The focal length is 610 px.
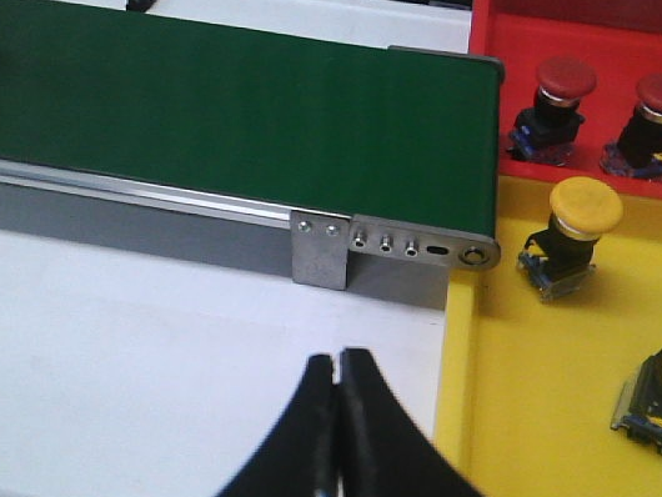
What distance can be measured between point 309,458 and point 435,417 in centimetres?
24.4

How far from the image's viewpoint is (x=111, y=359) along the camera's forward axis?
1.156 ft

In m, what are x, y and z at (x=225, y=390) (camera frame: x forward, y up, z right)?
(0.343, -0.078, -0.058)

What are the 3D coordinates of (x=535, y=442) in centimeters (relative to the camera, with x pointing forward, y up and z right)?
(32.7, -10.2, 10.7)

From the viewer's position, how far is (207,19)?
0.558 meters

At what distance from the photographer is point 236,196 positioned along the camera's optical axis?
33.4 centimetres

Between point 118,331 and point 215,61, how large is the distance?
0.181 meters

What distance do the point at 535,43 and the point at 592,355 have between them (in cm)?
30.1

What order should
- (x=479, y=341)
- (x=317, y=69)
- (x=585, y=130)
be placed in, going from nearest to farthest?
1. (x=479, y=341)
2. (x=317, y=69)
3. (x=585, y=130)

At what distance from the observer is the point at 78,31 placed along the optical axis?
41.6 centimetres

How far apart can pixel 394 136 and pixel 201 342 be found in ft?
0.542

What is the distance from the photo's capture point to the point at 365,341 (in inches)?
14.24

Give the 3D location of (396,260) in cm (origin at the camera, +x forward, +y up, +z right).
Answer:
(39.5, -0.8, 4.2)

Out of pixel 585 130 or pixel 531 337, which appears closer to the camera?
pixel 531 337

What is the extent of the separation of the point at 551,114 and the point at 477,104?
2.25 inches

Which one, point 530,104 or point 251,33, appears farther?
point 530,104

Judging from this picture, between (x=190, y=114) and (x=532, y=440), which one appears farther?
(x=190, y=114)

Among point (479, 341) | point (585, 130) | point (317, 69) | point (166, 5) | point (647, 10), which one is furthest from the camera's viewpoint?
point (166, 5)

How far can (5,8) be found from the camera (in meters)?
0.431

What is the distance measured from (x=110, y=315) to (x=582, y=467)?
0.274m

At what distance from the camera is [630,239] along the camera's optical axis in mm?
405

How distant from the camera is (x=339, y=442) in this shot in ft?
0.297

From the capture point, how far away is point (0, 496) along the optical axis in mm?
309
